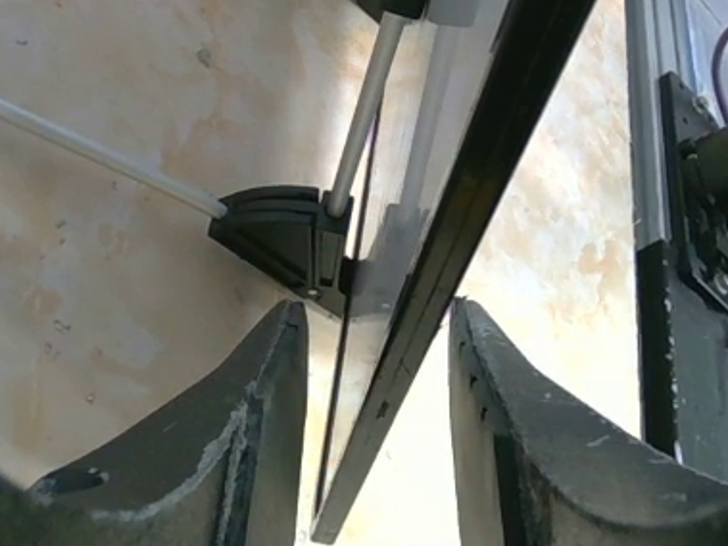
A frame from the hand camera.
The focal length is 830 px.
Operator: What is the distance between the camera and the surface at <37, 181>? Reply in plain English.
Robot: 22.0cm from the camera.
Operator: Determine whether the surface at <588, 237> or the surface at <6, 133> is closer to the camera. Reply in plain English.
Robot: The surface at <6, 133> sits closer.
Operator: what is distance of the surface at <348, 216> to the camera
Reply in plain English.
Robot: Roughly 24.8cm.
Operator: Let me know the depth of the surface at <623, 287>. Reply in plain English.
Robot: I'd estimate 44.0cm.
